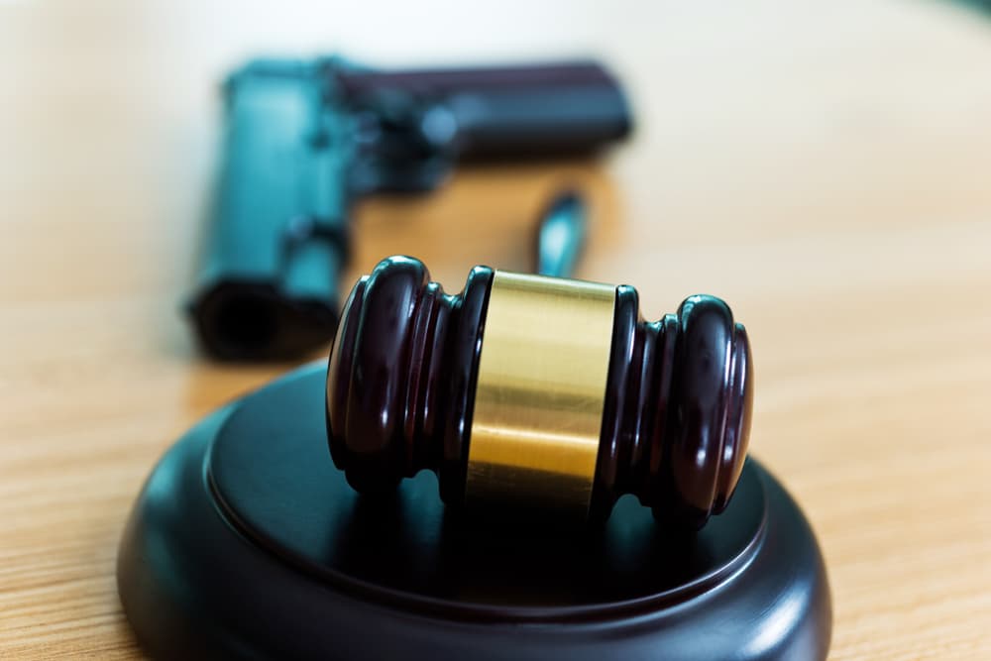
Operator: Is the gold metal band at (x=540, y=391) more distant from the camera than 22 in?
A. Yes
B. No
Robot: B.
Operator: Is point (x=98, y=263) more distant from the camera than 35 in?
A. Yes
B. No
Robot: B.
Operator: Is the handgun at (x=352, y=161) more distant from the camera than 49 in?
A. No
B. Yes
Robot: A.
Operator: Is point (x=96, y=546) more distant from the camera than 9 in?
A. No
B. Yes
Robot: B.
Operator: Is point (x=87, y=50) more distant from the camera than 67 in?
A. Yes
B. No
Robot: B.
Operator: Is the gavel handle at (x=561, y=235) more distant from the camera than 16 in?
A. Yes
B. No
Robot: A.
